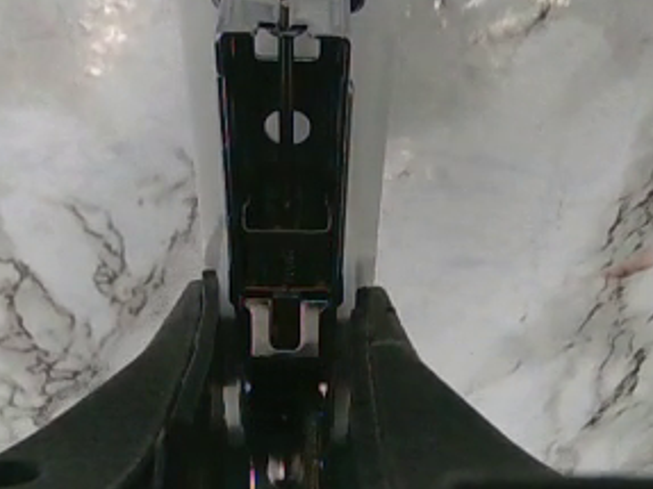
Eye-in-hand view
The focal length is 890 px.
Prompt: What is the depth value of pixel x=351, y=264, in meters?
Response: 0.13 meters

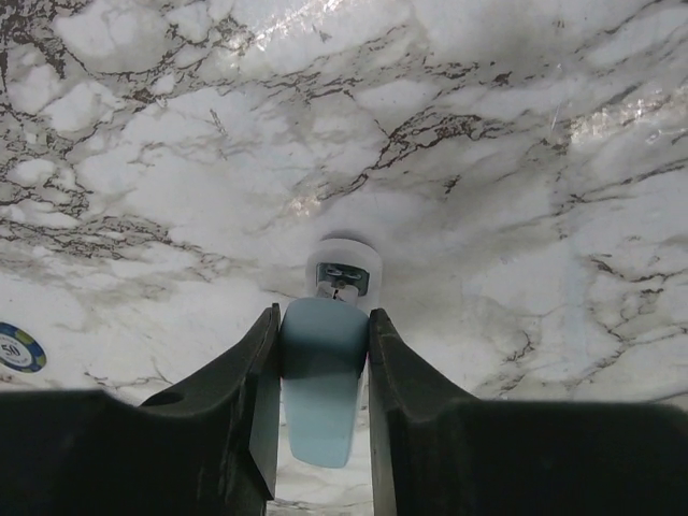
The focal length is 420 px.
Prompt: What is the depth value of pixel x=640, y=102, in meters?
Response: 0.12 meters

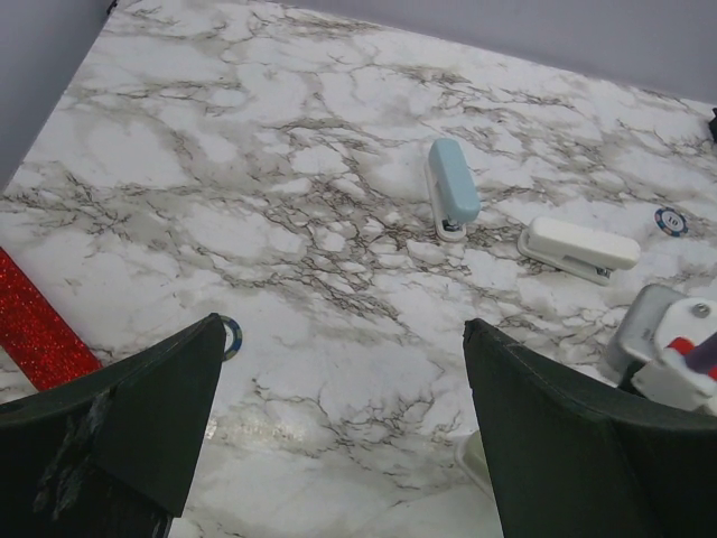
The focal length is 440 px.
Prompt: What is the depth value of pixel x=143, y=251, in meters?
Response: 0.38 meters

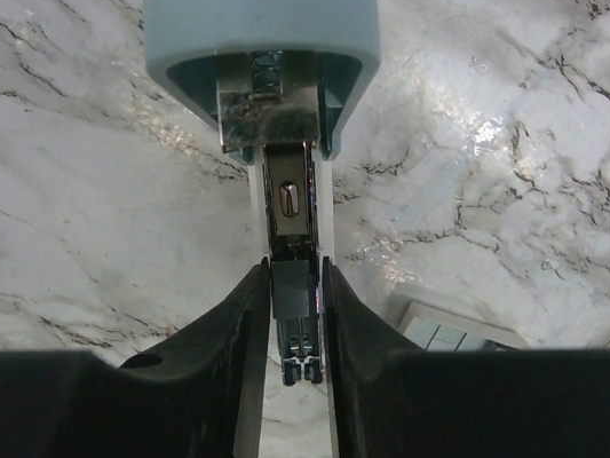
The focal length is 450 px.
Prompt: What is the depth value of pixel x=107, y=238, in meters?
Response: 0.18 meters

